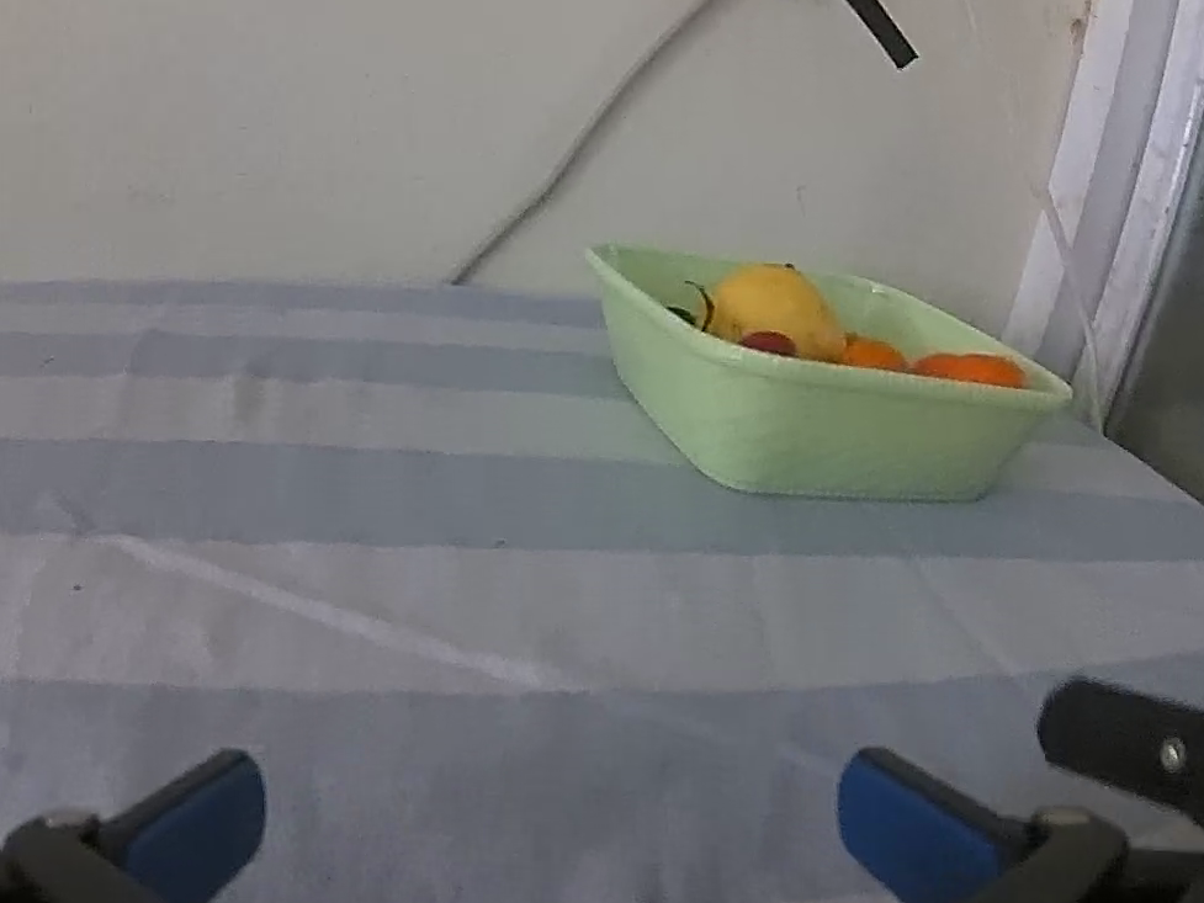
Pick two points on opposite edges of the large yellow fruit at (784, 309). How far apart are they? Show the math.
Real size ~ 5.4 cm
Endpoints: (711, 292), (838, 322)
Size in the image = sqrt((838 - 711)**2 + (322 - 292)**2) = 130 px
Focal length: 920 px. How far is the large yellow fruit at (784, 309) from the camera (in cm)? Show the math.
Depth = focal length * real size / size in the image = 920 * 5.4 / 130 = 38.2 cm
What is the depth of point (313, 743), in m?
0.19
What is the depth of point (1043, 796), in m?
0.20
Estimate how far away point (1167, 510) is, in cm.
37.7
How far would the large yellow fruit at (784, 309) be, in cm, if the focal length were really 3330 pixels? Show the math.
Depth = focal length * real size / size in the image = 3330 * 5.4 / 130 = 138.3 cm
